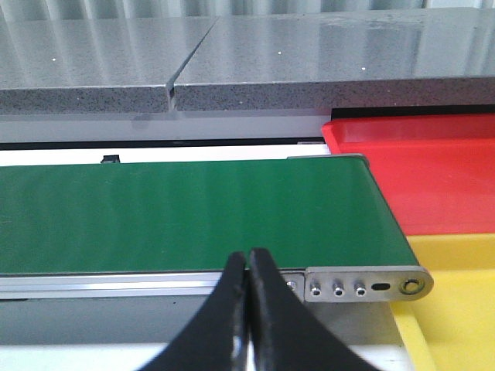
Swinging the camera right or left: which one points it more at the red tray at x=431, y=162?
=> right
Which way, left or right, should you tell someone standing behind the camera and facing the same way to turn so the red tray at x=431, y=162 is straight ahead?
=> right
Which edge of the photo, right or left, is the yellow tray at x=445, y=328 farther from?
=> left
